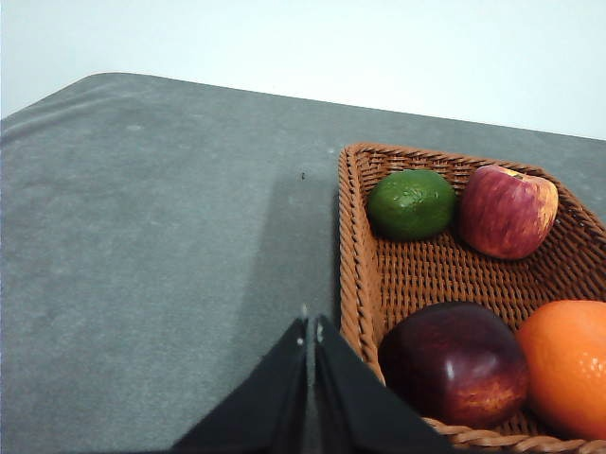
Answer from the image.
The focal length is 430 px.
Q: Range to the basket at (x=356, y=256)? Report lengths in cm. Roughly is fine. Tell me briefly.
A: Approximately 25 centimeters.
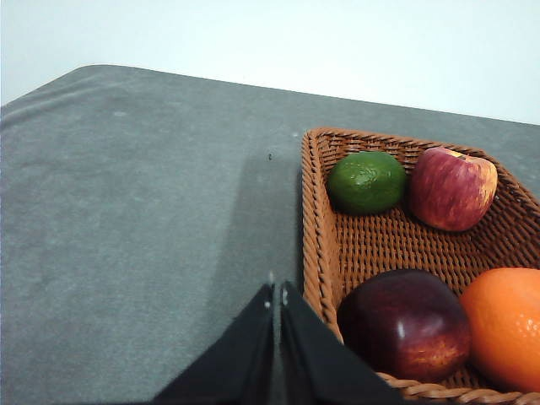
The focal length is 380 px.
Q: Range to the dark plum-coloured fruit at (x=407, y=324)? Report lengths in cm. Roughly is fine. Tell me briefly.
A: Approximately 19 centimeters.
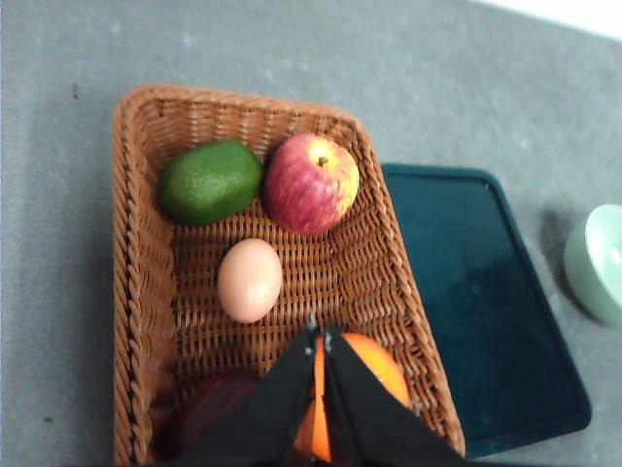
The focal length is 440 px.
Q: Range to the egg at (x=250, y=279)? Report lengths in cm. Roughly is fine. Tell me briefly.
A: Approximately 29 centimeters.
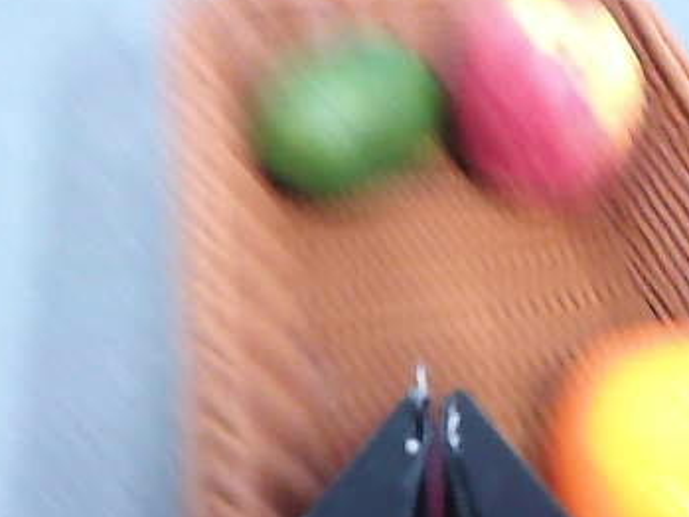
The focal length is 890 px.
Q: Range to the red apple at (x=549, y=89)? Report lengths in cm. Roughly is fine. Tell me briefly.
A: Approximately 31 centimeters.
